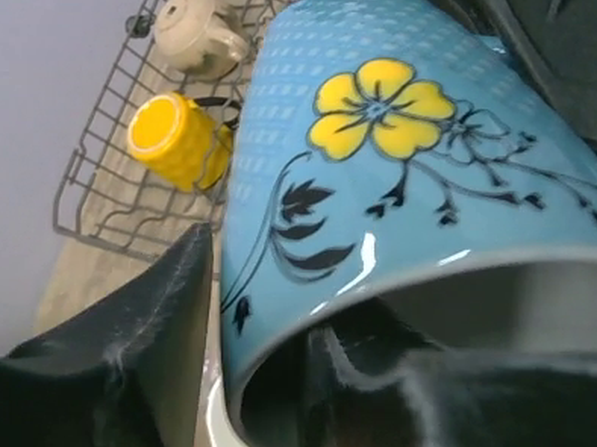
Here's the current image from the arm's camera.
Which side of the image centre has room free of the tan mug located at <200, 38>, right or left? right
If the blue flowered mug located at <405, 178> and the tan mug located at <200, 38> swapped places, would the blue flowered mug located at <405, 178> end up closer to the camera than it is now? no
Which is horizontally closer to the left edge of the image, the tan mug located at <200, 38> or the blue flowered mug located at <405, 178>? the tan mug
